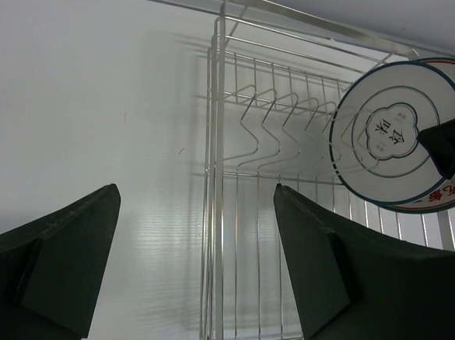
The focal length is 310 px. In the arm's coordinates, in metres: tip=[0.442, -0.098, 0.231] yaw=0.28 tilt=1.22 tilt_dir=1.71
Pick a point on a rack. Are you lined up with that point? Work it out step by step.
Rack: at (279, 81)
Where the gripper would land if lowered straight down: (133, 228)
Error right in the image ≈ 0.208 m
Error up in the image ≈ 0.227 m
Image right, in the arm's axes = (cos(yaw), sin(yaw)) = (cos(0.28), sin(0.28)) = (0.961, 0.276)
Image up, in the arm's axes = (-sin(yaw), cos(yaw)) = (-0.276, 0.961)
Move = error right × image right + error up × image up = 0.208 × (0.961, 0.276) + 0.227 × (-0.276, 0.961) = (0.137, 0.276) m
Target = tip + move = (0.442, -0.098) + (0.137, 0.276) = (0.579, 0.178) m
Distance to move = √(0.137² + 0.276²) = 0.308 m
Lined up (within 0.02 m)? 0.308 ≥ 0.02, so no
